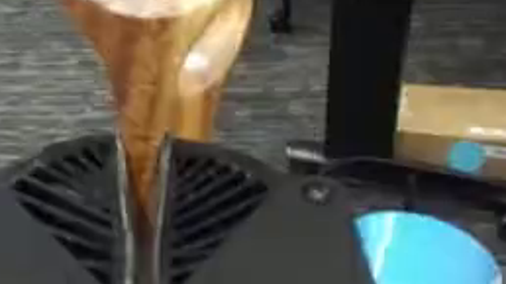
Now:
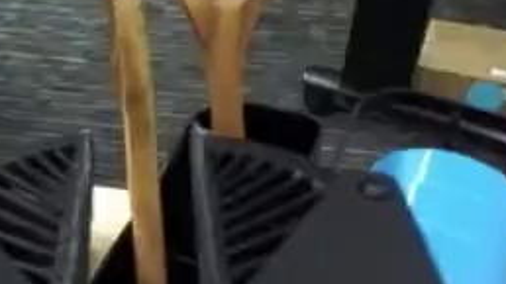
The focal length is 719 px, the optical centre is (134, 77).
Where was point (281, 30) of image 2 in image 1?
[260, 108]
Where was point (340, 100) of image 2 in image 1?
[325, 173]
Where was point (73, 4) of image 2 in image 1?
[54, 102]
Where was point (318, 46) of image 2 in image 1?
[299, 120]
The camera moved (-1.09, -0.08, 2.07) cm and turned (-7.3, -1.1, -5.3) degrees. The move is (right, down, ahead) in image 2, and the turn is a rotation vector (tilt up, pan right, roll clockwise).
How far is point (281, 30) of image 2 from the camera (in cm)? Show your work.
In image 1: (260, 108)
Lens distortion: small
With the camera's turn undone = (260, 108) rotated by (7.3, 1.1, 5.3) degrees = (275, 29)
Parallax in x = 275 − 281 = -6 px, too small to triangulate
Depth by eye ≈ 202.4 cm
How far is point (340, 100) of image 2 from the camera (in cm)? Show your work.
In image 1: (325, 173)
Lens distortion: small
With the camera's turn undone = (325, 173) rotated by (7.3, 1.1, 5.3) degrees = (332, 99)
Parallax in x = 332 − 340 = -8 px, too small to triangulate
Depth by eye ≈ 172.2 cm
